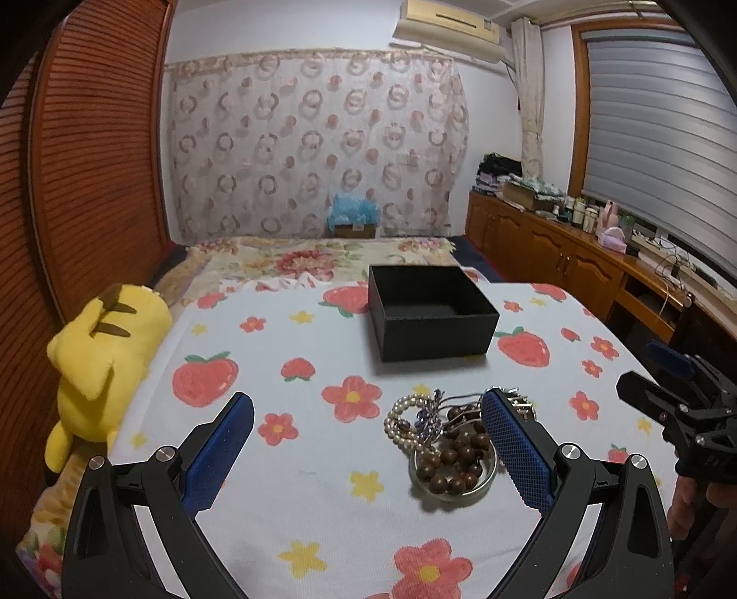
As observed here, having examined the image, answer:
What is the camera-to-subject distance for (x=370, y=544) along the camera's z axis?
143 mm

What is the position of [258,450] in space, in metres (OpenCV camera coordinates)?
(-0.090, 0.112, 0.201)

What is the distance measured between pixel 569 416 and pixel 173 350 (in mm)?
461

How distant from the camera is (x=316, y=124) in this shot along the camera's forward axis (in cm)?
168.7

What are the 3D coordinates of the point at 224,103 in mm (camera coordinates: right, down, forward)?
(-1033, -1508, 1423)

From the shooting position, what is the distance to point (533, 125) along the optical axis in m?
1.534

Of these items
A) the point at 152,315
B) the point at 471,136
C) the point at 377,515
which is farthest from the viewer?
the point at 471,136

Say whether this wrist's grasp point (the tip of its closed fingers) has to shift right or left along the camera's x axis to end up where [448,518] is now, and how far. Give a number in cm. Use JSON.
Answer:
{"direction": "right", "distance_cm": 5.8}

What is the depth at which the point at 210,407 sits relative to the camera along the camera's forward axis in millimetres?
231

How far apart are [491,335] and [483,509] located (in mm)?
189

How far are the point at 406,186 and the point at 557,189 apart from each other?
1.149 m

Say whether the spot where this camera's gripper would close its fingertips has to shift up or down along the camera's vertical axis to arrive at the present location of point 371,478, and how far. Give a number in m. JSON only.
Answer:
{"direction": "down", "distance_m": 0.090}

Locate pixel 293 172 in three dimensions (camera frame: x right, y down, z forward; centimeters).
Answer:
(-54.6, -103.4, 184.7)

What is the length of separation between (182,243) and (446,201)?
2.185 metres

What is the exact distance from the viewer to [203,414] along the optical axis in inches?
8.78

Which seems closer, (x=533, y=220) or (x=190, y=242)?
(x=533, y=220)

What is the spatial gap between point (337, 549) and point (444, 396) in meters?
0.172

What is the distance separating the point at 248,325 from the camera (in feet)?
1.127

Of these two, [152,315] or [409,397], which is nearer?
[409,397]

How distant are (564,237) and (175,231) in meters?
2.706

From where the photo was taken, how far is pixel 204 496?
5.9cm

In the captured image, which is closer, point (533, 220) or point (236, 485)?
point (236, 485)

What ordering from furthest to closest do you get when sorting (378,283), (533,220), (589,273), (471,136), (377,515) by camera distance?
(471,136) > (533,220) > (589,273) > (378,283) > (377,515)

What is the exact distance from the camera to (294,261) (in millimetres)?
1224

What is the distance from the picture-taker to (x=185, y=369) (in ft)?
0.877

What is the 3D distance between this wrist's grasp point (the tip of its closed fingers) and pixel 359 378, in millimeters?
152

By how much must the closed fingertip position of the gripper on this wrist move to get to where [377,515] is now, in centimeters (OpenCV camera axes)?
(0.7, 10.7, 3.2)
